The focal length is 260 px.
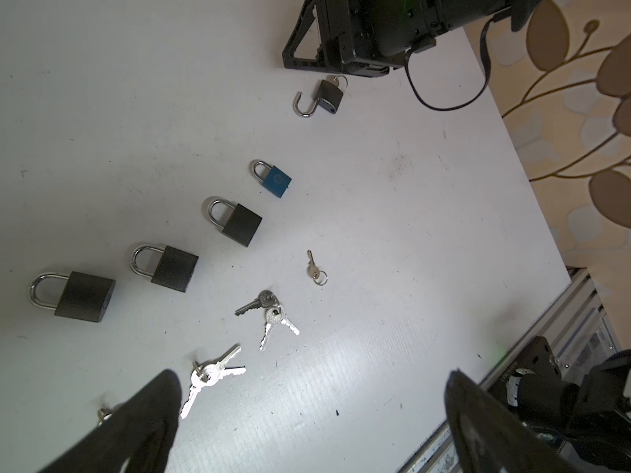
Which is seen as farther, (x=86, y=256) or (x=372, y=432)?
(x=372, y=432)

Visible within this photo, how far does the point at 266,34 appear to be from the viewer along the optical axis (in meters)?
0.323

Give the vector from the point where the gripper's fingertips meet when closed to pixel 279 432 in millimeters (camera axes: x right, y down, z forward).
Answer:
(-32, 122, 154)

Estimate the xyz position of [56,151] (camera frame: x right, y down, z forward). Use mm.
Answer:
(-218, -67, 220)

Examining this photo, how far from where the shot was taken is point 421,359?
1.067 ft

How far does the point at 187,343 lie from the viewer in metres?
0.232

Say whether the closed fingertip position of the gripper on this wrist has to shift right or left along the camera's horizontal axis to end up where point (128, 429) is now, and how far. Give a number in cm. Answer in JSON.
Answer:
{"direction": "left", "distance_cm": 4.8}

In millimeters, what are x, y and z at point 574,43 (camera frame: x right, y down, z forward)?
(427, -298, 437)

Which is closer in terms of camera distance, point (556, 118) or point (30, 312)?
point (30, 312)

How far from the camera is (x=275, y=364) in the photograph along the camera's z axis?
0.845ft

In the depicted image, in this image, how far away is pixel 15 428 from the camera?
0.183m

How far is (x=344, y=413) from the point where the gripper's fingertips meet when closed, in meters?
0.221

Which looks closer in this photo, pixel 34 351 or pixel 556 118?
pixel 34 351

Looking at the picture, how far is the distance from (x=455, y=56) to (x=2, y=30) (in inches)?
23.06

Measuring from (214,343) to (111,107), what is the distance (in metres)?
0.225

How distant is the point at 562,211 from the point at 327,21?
0.573m

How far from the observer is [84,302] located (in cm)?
20.2

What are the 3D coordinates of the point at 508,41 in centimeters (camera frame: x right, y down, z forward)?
(36.9, -34.8, 50.4)

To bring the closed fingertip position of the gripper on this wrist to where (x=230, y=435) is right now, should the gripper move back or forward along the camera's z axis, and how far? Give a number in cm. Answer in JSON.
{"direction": "forward", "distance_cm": 13.8}

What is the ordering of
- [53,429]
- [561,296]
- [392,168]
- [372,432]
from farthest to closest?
[561,296], [392,168], [372,432], [53,429]

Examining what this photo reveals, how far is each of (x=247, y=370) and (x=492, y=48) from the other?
2.262ft

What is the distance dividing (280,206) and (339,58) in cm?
14.5

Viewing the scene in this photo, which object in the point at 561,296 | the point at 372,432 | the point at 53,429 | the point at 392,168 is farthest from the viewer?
the point at 561,296

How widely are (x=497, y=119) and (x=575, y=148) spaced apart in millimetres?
145

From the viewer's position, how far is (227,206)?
267mm

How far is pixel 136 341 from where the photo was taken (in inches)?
8.59

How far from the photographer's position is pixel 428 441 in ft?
1.024
